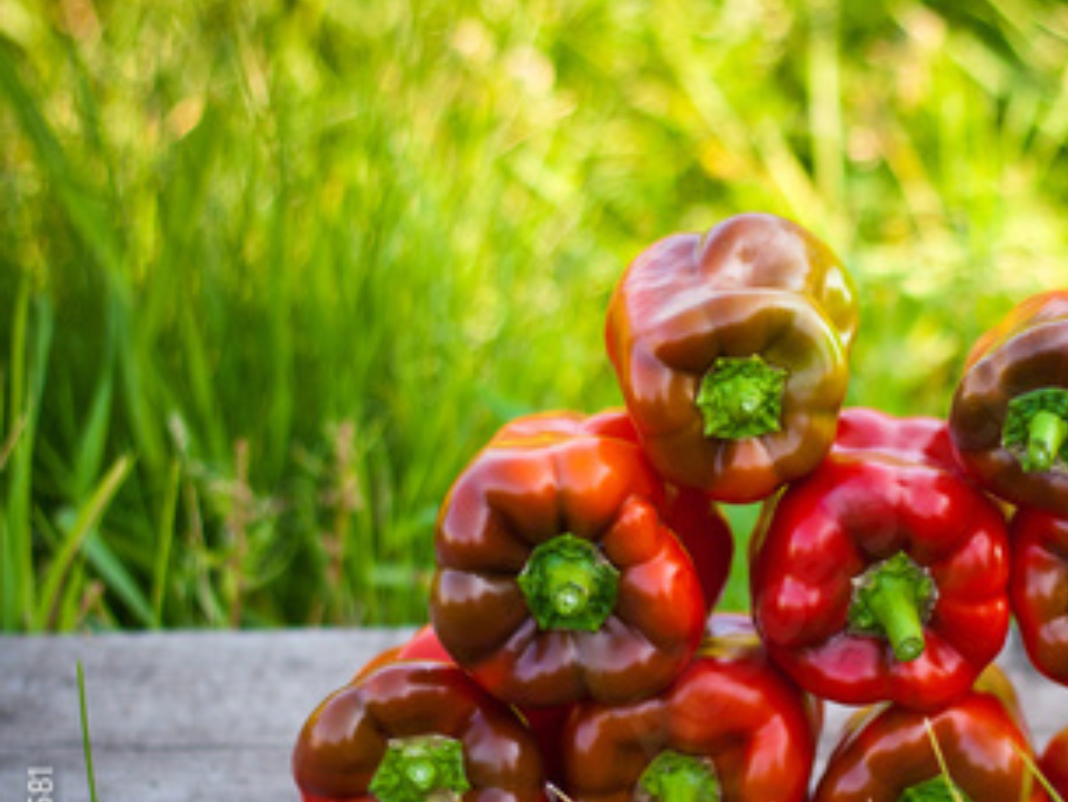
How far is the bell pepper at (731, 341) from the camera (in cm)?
73.9
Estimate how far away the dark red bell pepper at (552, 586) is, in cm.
74.3
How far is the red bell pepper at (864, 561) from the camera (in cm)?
75.8
